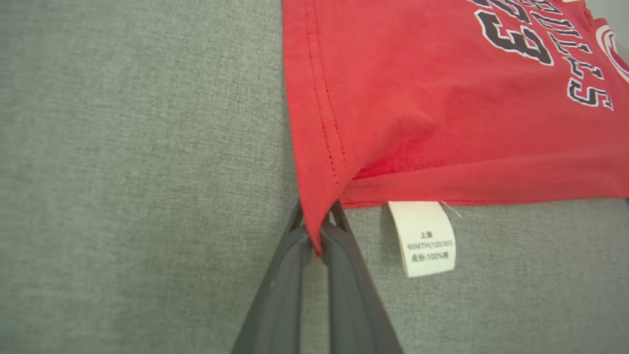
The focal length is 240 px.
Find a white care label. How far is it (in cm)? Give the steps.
Pixel: (427, 239)
Edges: (416, 201), (434, 273)
Apparent span = sqrt((434 - 416)^2 + (273 - 201)^2) = 74 px
Actual span ≈ 2.9 cm
Distance from the camera = focal length * actual span / apparent span = 240 * 2.9 / 74 = 9.4 cm
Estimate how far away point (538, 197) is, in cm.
12.6
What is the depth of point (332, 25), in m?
0.12
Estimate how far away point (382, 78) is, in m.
0.12
